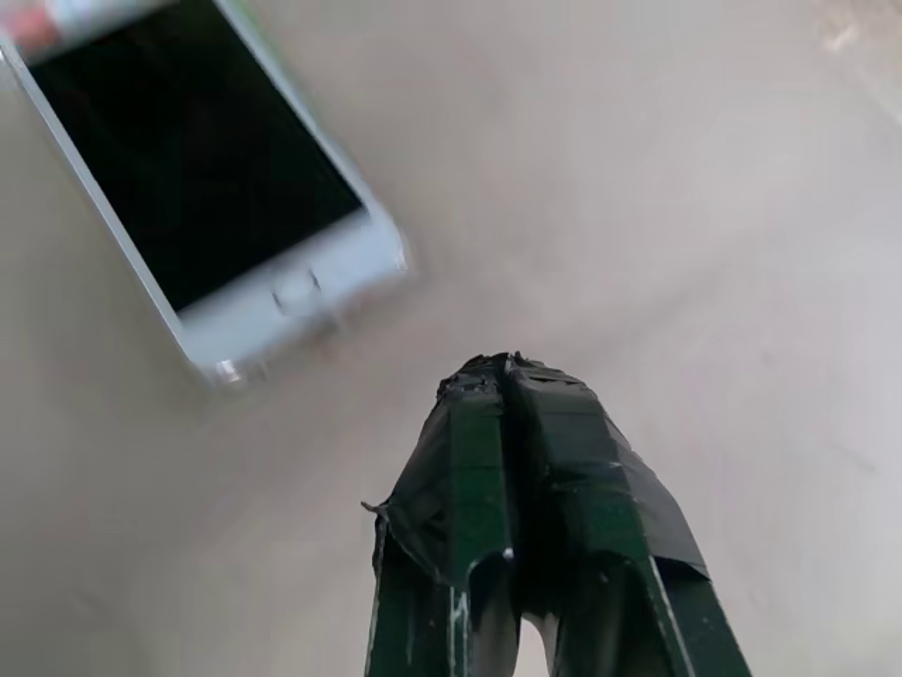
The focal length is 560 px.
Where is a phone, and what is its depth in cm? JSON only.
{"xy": [248, 275], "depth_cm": 13.4}
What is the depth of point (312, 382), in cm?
13.5
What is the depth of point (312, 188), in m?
0.142
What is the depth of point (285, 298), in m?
0.135
